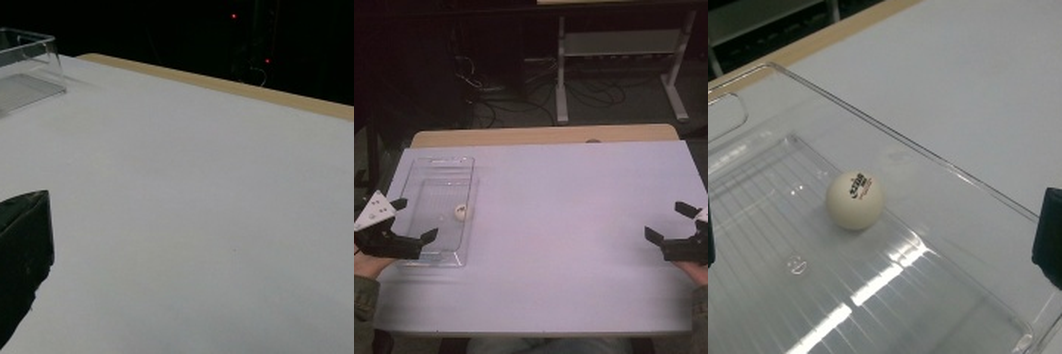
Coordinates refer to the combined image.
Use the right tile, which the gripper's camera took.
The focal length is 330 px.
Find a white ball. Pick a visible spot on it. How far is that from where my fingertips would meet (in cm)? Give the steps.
Where the fingertips would meet: pixel (872, 199), depth ≈ 11.4 cm
White ball: pixel (853, 200), depth ≈ 21.8 cm
Forward = object depth − fingertip depth = 21.8 − 11.4 = 10.4 cm
Right of the fingertips ≈ -0.3 cm
Down from the fingertips ≈ 0.8 cm
Distance = √(forward² + right² + down²) = √(10.4² + (-0.3)² + 0.8²) = 10.4 cm
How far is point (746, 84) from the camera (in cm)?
42.5
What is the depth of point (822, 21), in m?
2.188
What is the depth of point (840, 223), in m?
0.225
